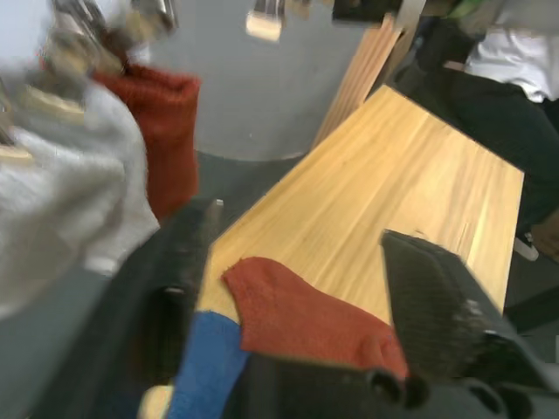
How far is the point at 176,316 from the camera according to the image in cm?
6.3

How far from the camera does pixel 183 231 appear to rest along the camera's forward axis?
2.98 inches

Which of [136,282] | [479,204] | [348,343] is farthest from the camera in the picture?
[479,204]

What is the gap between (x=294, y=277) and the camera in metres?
0.342

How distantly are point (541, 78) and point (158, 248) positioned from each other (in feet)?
3.611

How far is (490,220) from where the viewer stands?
17.24 inches

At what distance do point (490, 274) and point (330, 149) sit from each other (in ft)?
0.826

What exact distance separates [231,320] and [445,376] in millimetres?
254

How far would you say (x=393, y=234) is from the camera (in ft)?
0.332

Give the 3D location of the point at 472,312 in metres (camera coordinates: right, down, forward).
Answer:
(0.037, 0.019, 0.065)

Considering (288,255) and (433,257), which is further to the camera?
(288,255)

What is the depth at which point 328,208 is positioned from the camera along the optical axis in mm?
412

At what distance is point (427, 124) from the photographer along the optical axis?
55.4 centimetres

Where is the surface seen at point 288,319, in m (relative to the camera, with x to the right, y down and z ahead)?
(0.010, 0.099, 0.312)

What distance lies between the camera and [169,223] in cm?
7.7

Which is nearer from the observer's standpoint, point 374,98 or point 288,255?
point 288,255

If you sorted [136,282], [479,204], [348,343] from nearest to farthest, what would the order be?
1. [136,282]
2. [348,343]
3. [479,204]

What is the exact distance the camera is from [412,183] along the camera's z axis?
1.512 feet

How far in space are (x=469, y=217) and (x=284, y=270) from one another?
0.260 meters

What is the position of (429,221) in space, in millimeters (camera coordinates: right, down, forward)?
(187, 12, 421)

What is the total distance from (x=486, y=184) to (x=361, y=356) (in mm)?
330

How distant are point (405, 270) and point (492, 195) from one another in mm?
463

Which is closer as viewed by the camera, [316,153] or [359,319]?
[359,319]
